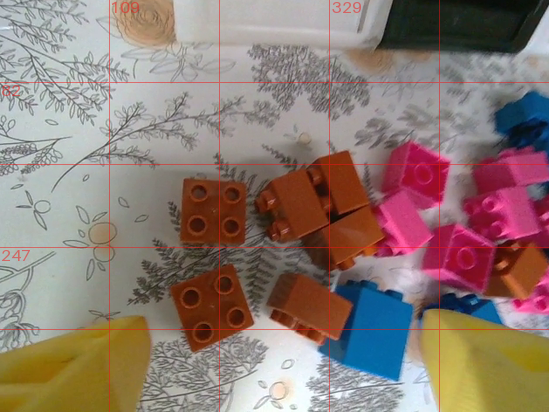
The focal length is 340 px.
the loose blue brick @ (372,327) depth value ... 17cm
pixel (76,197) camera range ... 17cm
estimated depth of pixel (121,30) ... 19cm
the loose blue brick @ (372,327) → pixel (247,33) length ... 16cm
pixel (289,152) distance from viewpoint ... 21cm
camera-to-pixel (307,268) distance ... 20cm
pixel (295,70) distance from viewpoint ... 22cm
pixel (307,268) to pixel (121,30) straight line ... 17cm
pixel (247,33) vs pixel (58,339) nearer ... pixel (58,339)
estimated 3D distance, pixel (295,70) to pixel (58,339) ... 20cm
